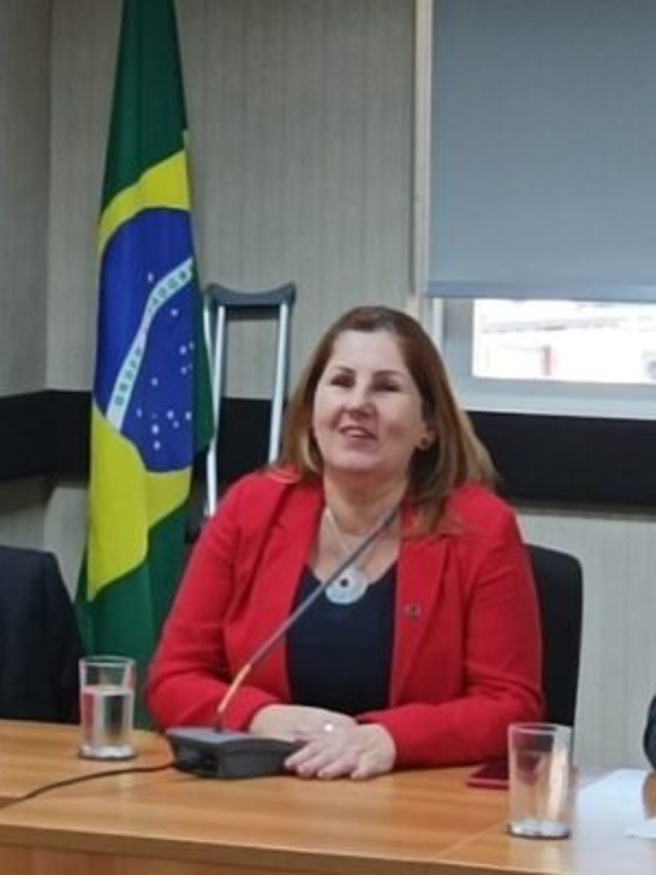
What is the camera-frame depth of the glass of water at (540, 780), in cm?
277.9
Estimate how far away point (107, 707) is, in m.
3.17
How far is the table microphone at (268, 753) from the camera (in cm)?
309.0
